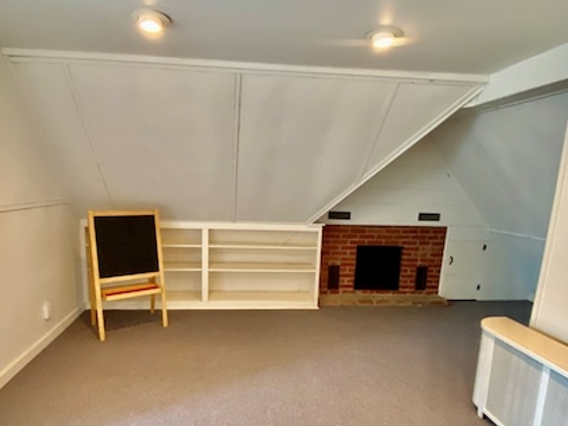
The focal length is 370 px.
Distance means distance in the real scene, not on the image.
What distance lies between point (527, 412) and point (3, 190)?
3287 mm

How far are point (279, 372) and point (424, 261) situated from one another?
2.53m

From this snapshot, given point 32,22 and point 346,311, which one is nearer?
point 32,22

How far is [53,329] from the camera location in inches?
115

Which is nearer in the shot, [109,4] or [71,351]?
[109,4]

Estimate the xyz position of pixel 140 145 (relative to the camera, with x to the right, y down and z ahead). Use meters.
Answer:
(-1.13, -0.52, 2.92)

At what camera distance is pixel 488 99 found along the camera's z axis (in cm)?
283

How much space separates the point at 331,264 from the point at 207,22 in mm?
2980

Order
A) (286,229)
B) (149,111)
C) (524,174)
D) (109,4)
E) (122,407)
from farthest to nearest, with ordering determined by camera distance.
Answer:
(286,229)
(524,174)
(149,111)
(122,407)
(109,4)

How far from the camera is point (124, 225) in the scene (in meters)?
3.27

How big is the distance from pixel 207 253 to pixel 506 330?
104 inches

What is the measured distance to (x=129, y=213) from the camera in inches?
130

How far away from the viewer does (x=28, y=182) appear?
2.62 meters

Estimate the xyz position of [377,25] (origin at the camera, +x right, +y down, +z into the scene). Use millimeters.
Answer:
(441, -897, 1954)

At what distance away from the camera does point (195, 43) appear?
2191 mm

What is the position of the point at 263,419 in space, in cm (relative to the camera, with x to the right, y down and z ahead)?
(-13, 120, 206)

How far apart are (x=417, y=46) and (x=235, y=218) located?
2.23 metres

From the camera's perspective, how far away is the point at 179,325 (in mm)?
3360

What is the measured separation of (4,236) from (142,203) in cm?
130

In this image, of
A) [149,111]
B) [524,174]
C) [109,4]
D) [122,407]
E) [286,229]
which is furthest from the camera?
[286,229]

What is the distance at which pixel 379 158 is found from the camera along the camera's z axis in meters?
3.31

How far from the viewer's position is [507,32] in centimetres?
205

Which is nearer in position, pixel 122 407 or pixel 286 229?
pixel 122 407
